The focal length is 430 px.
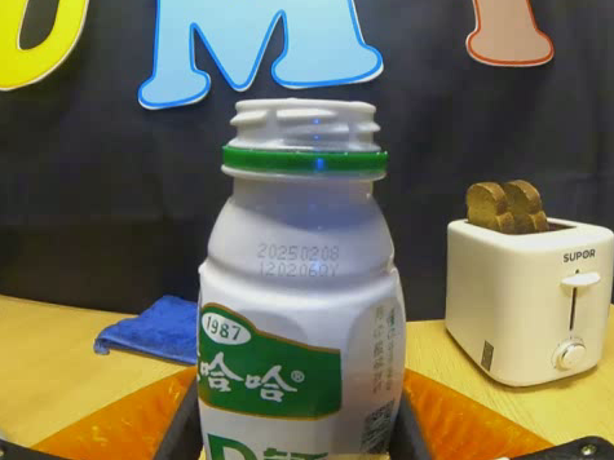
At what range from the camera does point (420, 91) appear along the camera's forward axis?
1.666 ft

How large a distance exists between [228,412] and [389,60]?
0.53 metres

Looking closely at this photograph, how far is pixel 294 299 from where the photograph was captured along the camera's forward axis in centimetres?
8.3

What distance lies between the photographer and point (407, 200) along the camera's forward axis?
1.778ft

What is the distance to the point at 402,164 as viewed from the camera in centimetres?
53.1

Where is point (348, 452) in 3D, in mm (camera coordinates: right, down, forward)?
(11, 67, 95)

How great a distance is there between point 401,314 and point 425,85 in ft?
1.61

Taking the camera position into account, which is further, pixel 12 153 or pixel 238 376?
pixel 12 153

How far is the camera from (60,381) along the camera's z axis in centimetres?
38.0

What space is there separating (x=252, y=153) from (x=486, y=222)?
39.6cm

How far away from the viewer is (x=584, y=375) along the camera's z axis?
0.33m

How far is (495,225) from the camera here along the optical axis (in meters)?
0.40

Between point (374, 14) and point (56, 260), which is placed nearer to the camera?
point (374, 14)

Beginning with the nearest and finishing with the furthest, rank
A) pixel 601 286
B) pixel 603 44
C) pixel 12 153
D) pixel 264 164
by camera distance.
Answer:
pixel 264 164, pixel 601 286, pixel 603 44, pixel 12 153

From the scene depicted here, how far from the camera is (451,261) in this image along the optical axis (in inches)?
19.20

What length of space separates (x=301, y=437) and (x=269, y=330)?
0.113 feet

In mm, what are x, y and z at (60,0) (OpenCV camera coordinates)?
(-433, -446, 523)
